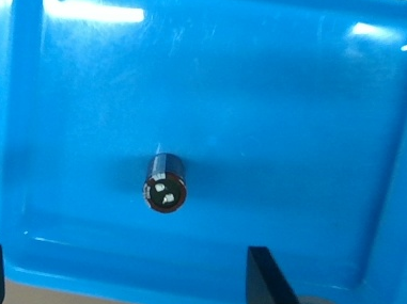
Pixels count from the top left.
Q1. From the hand camera, give the tray at pixel (x=286, y=120)'s vertical offset from the gripper centerline.
A1. 1.7 in up

Q2. How far apart sideways are the gripper tips and the tray at pixel (x=286, y=120), and in what direction?
A2. 4.5 in to the right

